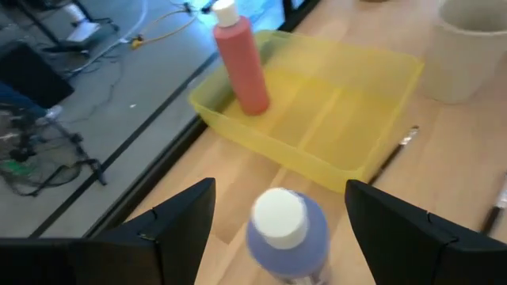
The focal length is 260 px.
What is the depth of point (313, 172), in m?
0.29
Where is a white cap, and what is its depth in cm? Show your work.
Location: (279, 210)
Edges: (280, 188), (280, 248)
Size in the image = 248 - 188 = 60 px
Real size ≈ 3.1 cm
Distance from the camera = focal length * real size / size in the image = 260 * 3.1 / 60 = 13.4 cm
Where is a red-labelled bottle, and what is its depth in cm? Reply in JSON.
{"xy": [233, 35], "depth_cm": 30.0}
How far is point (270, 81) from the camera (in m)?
0.44
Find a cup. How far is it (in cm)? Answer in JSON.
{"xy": [467, 48], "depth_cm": 26.2}
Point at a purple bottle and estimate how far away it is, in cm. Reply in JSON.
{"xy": [287, 230], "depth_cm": 12.4}
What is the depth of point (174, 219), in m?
0.07
